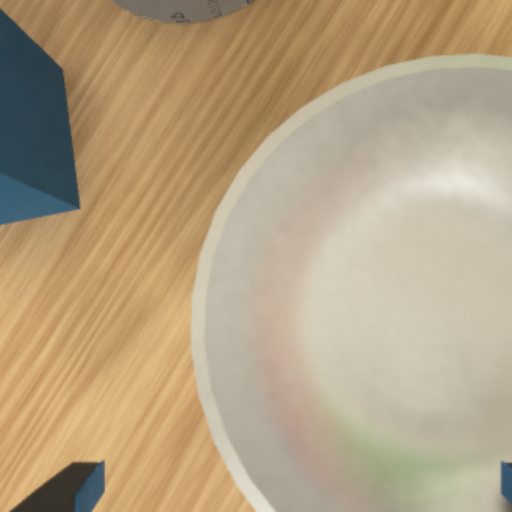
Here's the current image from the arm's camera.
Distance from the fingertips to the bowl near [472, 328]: 57 mm.
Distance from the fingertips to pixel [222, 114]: 101 mm.
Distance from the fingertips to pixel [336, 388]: 25 mm.
